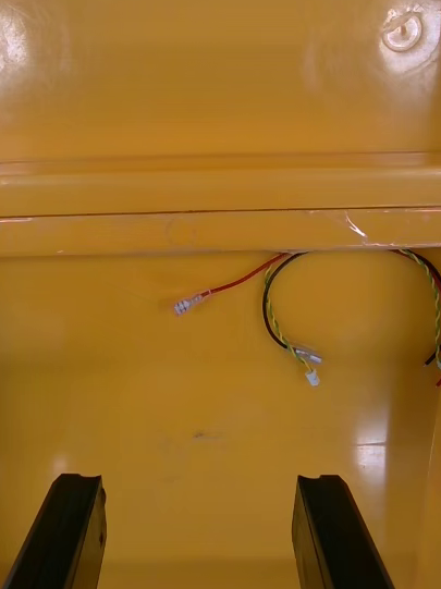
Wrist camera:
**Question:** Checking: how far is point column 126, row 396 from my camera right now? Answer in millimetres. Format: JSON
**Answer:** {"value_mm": 255}

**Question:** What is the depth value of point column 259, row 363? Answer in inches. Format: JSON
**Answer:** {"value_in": 10.0}

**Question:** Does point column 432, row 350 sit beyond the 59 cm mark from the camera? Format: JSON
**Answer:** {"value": false}

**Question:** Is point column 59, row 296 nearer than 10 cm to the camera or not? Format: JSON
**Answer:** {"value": false}

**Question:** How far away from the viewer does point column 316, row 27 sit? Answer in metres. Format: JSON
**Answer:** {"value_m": 0.202}

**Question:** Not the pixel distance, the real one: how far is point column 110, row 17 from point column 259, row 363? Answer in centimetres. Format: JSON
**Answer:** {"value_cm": 19.5}

